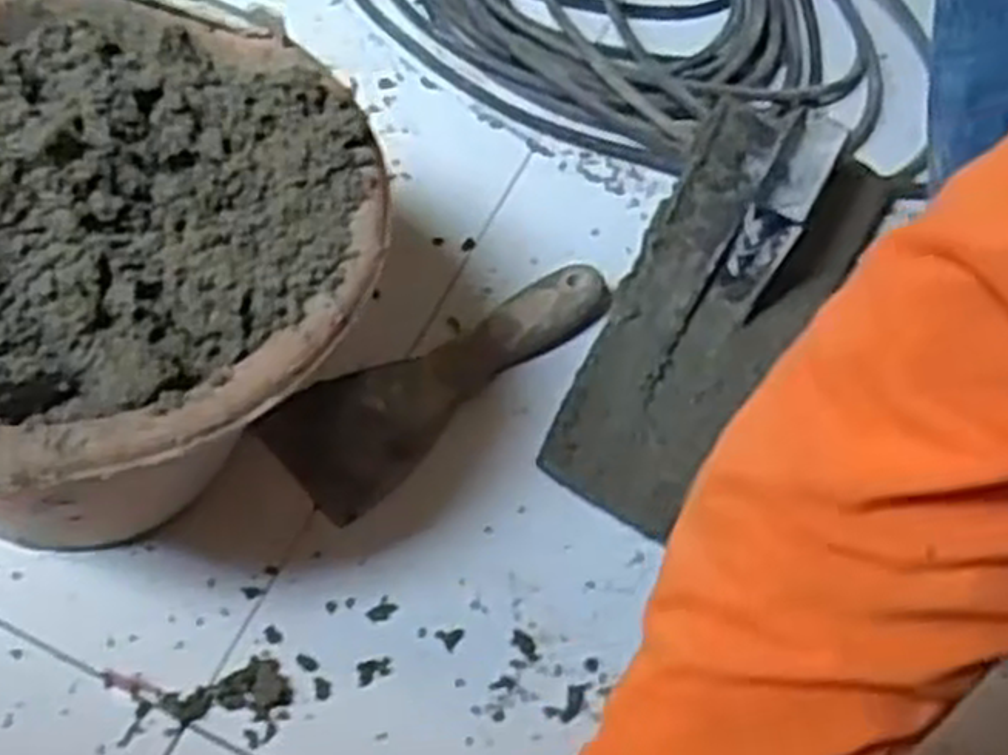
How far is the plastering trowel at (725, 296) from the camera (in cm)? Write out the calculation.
Opposite edges: (830, 118), (569, 491)
Physical size ≈ 24.8 cm
Apparent size = √((830 − 569)² + (491 − 118)²) = 455 px
Focal length ≈ 1170 px
Depth = focal length × physical size / apparent size = 1170 × 24.8 / 455 = 63.8 cm
